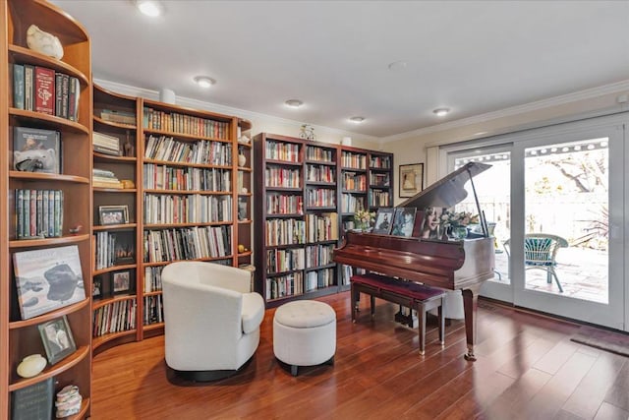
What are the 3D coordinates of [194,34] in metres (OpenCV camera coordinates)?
(-0.86, -1.25, 2.00)

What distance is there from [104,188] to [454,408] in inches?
124

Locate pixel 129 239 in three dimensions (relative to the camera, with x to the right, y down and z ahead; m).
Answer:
(-1.84, 0.29, 2.78)

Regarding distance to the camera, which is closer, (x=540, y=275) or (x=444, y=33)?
(x=444, y=33)

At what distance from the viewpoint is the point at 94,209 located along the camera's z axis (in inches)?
103

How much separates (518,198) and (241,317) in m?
3.61

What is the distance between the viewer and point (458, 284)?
7.20ft

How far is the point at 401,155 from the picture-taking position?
488cm

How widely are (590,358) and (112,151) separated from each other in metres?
4.55

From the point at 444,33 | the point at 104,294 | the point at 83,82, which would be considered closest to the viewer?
the point at 83,82

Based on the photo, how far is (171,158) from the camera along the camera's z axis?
2.90 metres

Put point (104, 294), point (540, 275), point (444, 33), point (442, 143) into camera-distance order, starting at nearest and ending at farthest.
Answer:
1. point (444, 33)
2. point (104, 294)
3. point (540, 275)
4. point (442, 143)

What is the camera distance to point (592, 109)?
295 cm

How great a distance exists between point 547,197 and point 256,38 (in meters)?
3.67

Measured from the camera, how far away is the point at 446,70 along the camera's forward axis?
252 centimetres

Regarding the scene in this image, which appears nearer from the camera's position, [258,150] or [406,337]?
[406,337]

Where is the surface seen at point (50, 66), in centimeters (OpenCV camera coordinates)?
(-138, -75, 146)

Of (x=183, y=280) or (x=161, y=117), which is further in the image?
(x=161, y=117)

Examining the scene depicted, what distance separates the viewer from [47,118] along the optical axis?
1.38m

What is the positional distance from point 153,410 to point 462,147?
4457 millimetres

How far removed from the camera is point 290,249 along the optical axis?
3.85 m

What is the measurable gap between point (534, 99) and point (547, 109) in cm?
22

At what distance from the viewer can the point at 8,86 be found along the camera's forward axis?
1277mm
